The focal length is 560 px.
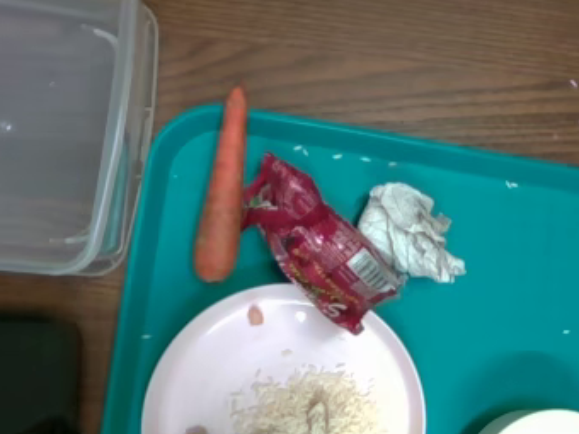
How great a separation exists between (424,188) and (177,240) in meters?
0.179

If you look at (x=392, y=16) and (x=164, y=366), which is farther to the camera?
(x=392, y=16)

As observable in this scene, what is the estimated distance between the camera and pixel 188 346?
0.368 meters

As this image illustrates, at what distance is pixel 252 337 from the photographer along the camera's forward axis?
0.379 meters

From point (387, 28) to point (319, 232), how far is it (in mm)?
165

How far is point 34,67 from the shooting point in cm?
39.6

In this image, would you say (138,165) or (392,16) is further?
(392,16)

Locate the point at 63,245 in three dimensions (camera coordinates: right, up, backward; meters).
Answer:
(-0.148, -0.020, -0.382)

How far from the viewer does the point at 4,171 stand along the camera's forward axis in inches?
15.29

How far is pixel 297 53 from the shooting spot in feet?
1.343

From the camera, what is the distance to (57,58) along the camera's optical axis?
0.397m

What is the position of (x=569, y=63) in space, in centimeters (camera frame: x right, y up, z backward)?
(22.0, 12.0, -41.8)

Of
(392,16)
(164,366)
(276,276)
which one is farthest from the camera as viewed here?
(392,16)

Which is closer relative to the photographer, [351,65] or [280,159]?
[280,159]

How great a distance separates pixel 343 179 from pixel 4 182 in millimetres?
226

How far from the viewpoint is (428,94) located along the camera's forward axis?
41.0 cm

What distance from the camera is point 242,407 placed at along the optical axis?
374 millimetres

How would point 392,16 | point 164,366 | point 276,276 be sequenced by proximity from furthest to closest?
point 392,16 → point 276,276 → point 164,366

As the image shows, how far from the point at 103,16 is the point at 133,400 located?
260mm

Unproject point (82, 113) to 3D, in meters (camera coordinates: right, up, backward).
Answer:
(-0.138, 0.069, -0.394)

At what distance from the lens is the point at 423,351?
0.386m

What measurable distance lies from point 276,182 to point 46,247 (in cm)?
15.7

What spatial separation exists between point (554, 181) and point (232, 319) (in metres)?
0.257
